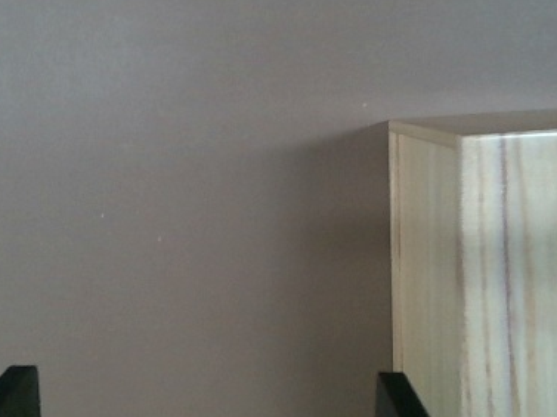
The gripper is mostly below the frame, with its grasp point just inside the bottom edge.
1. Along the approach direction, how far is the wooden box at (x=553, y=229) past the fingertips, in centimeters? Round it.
Still 24 cm.
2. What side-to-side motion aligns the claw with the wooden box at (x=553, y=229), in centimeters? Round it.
23 cm right, roughly.
